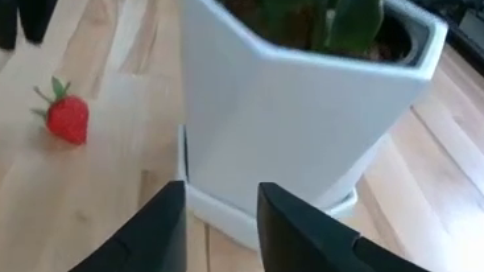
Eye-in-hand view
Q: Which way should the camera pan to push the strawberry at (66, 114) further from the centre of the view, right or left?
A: right
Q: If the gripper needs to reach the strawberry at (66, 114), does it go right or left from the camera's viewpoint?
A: left
